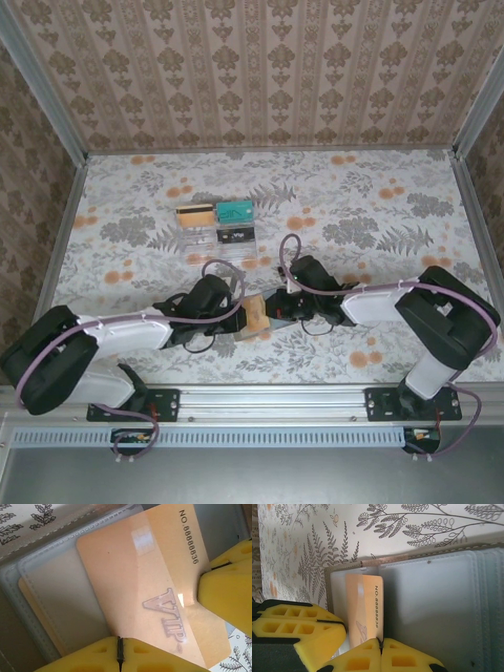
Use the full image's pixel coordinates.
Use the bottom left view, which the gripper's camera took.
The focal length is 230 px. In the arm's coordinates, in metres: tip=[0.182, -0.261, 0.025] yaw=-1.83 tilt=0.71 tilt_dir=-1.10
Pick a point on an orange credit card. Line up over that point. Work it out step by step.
Orange credit card: at (131, 569)
Going straight down, the gripper lands at: (104, 640)
Error right in the picture ~ 0.004 m
Error up in the picture ~ 0.032 m
Picture right, in the arm's axes = (cos(yaw), sin(yaw)) = (cos(-1.83), sin(-1.83)) = (-0.256, -0.967)
Picture up, in the arm's axes = (-sin(yaw), cos(yaw)) = (0.967, -0.256)
Move = error right * picture right + error up * picture up = 0.004 * (-0.256, -0.967) + 0.032 * (0.967, -0.256) = (0.030, -0.012) m
Goal = tip + move = (0.182, -0.261) + (0.030, -0.012) = (0.212, -0.273) m
Length of the move = sqrt(0.030**2 + (-0.012)**2) = 0.032 m
Lined up already (within 0.02 m)? 0.032 >= 0.02, so no
